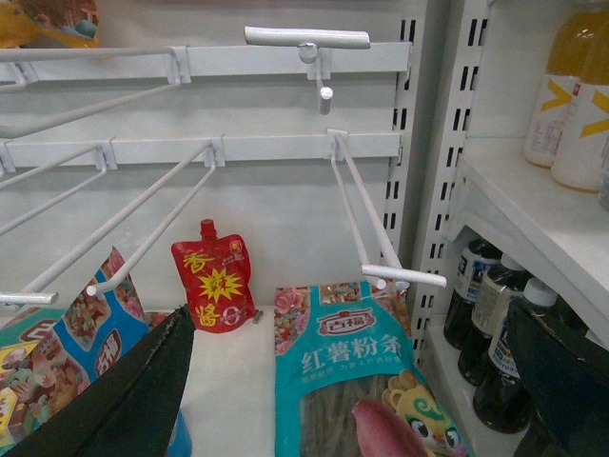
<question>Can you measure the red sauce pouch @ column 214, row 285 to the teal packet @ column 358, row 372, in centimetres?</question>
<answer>About 22.9 cm apart.</answer>
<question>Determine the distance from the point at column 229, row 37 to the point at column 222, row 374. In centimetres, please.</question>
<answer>Roughly 40.8 cm.</answer>
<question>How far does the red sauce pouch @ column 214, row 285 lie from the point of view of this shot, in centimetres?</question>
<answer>Close to 53.2 cm.</answer>
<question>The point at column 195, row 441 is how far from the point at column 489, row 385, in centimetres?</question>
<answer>Approximately 35.5 cm.</answer>
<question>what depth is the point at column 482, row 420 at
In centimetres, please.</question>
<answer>The point at column 482, row 420 sits about 49.3 cm away.</answer>
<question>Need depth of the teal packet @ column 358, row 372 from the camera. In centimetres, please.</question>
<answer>It's about 43.6 cm away.</answer>
